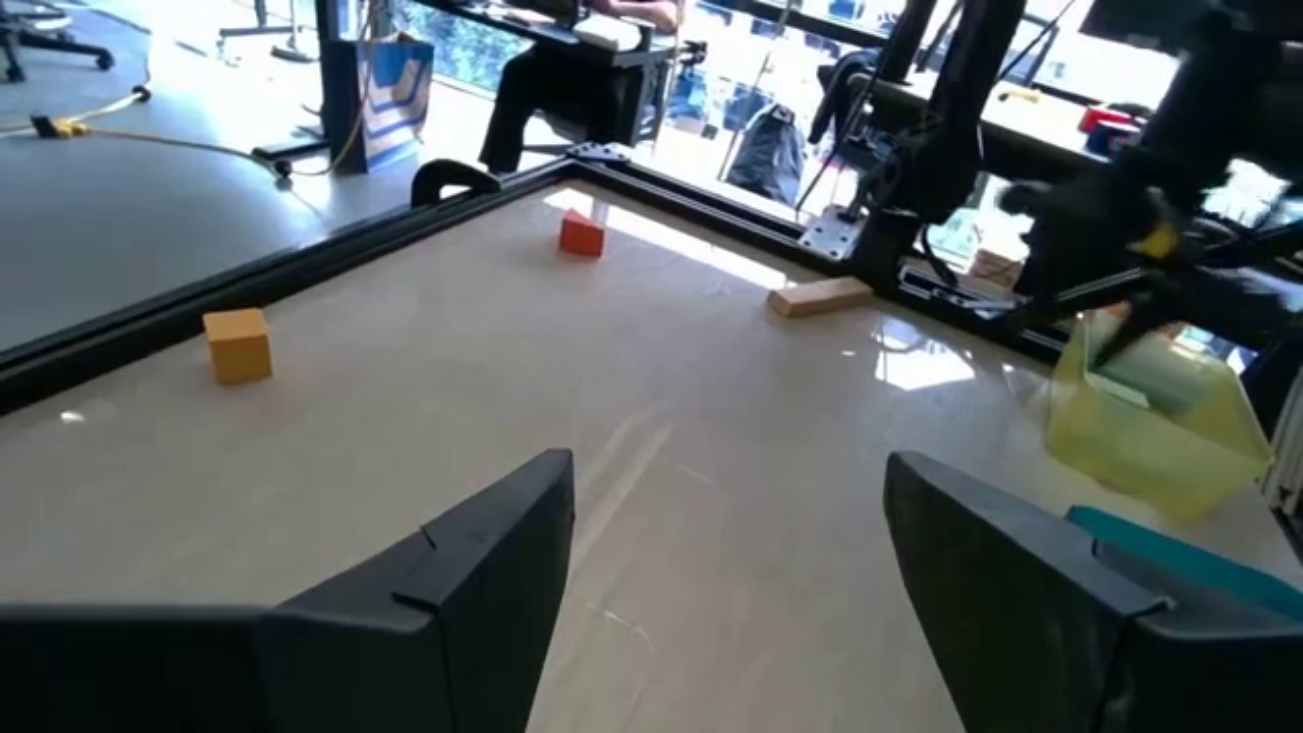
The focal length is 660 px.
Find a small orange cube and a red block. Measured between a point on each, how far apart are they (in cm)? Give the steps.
Small orange cube: at (233, 326), depth ~ 37.9 cm
Red block: at (581, 233), depth ~ 61.7 cm
Difference across the image ~ 20.3 cm
Depth difference = 61.7 - 37.9 = 23.8 cm
Straight-line distance = sqrt(difference across the image**2 + depth difference**2) = sqrt(20.3**2 + 23.8**2) = 31.3 cm
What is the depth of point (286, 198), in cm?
243.7
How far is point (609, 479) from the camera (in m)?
0.40
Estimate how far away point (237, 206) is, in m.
2.31
